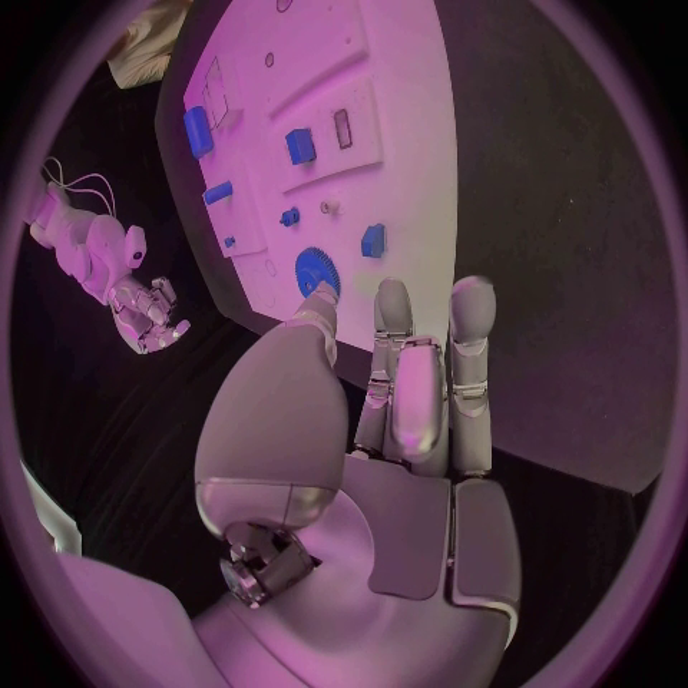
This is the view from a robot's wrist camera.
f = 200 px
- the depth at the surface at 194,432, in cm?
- Roughly 62.1 cm.
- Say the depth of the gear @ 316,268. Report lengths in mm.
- Roughly 200 mm.
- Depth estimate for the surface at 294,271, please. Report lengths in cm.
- Roughly 25.6 cm.
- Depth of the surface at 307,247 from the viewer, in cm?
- Roughly 21.5 cm.
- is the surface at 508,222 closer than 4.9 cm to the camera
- Nope.
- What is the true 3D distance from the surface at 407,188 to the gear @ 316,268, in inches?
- Roughly 4.5 in.
